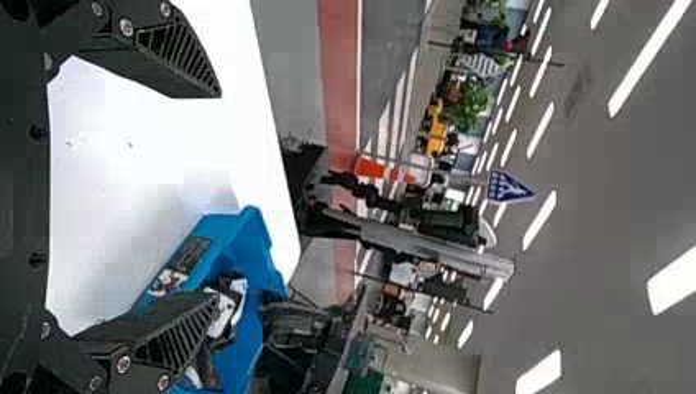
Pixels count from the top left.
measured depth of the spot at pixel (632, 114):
3.582 m
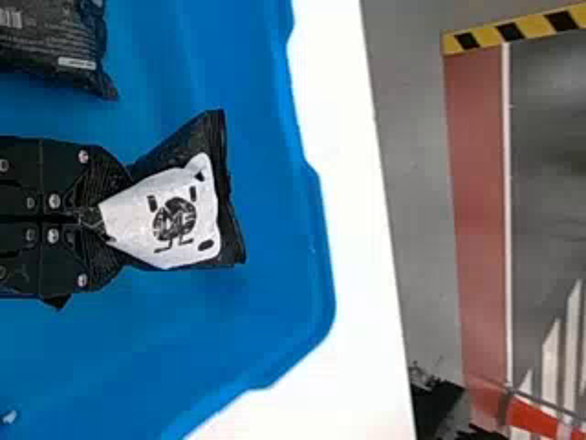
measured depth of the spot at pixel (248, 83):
0.246 m
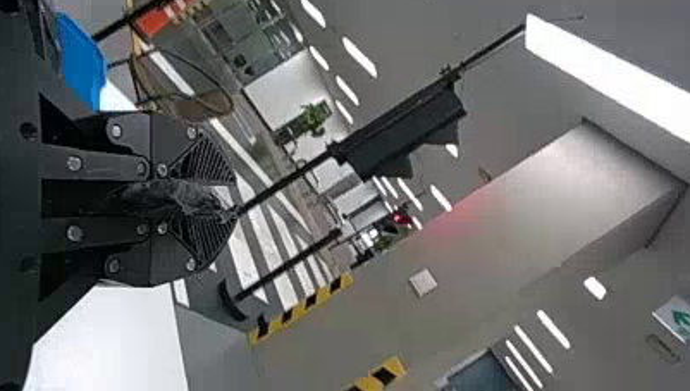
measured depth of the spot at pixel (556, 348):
5.930 m
